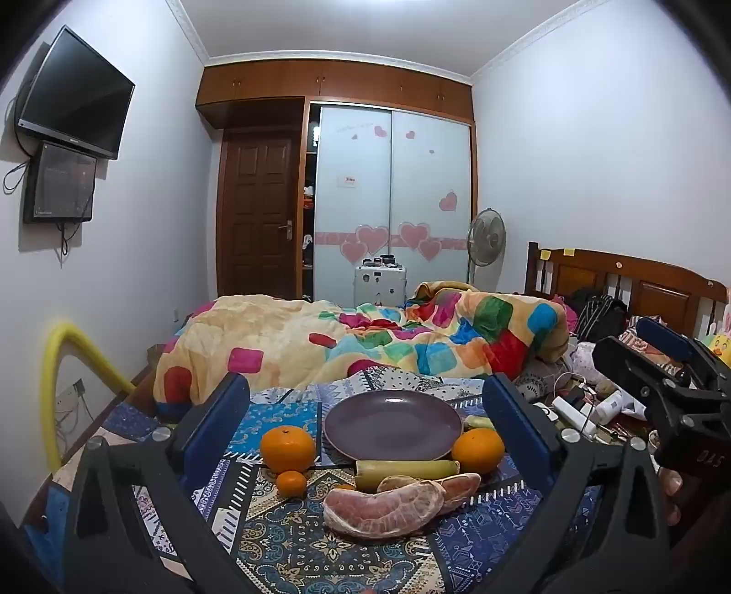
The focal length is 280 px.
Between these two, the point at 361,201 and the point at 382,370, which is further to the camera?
the point at 361,201

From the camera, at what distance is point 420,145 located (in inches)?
85.04

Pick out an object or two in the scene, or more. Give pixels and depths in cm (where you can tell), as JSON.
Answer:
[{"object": "empty purple plate", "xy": [393, 425], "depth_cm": 38.3}, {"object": "rumpled colourful quilt", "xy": [366, 338]}, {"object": "yellow foam tube", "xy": [55, 366]}]

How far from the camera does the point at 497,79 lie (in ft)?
5.535

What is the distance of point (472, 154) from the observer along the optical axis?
2.237 m

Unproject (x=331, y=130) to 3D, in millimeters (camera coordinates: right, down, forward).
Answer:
(-290, -1361, 2037)

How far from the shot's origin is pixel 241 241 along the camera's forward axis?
258.8 cm

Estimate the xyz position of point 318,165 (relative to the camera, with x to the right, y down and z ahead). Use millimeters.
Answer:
(-387, -1049, 2088)

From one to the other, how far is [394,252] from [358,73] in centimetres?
165.9

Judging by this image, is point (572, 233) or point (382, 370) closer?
point (382, 370)

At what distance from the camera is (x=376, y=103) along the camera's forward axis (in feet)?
6.514

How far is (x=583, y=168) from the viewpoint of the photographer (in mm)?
1115

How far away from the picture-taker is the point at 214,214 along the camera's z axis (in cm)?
248.6

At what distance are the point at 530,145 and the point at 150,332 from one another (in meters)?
2.879

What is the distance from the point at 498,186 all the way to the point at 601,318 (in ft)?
4.910

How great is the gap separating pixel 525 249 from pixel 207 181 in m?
2.935

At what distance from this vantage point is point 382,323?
3.700 ft

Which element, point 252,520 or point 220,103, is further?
point 220,103
